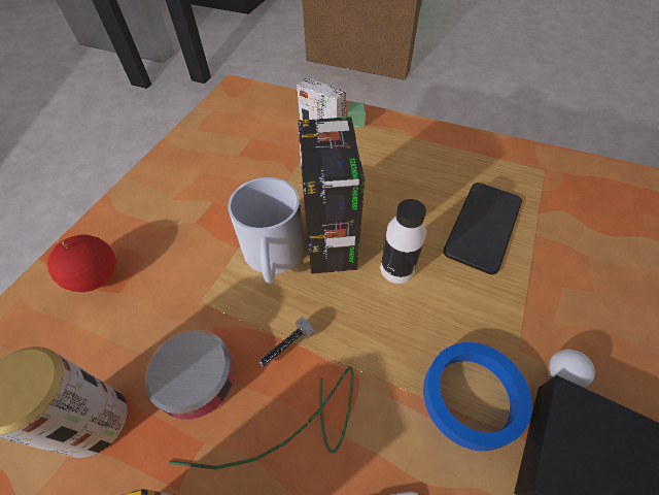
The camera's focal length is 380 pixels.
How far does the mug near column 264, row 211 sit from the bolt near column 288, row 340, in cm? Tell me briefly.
I get 18.0 centimetres.

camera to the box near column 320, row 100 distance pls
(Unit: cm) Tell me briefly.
Depth: 61.8 centimetres.

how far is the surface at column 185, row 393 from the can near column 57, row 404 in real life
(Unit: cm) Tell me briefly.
It comes to 10.6 centimetres.

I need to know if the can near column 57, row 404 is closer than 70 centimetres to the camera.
yes

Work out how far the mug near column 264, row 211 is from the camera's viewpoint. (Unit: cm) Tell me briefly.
Estimated at 50.3 centimetres.

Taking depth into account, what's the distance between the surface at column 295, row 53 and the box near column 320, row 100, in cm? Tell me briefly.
Just about 173.6 centimetres.

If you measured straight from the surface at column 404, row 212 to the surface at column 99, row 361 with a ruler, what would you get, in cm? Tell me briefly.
Somewhere around 37.4 centimetres.

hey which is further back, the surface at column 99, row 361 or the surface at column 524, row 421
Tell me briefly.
the surface at column 99, row 361

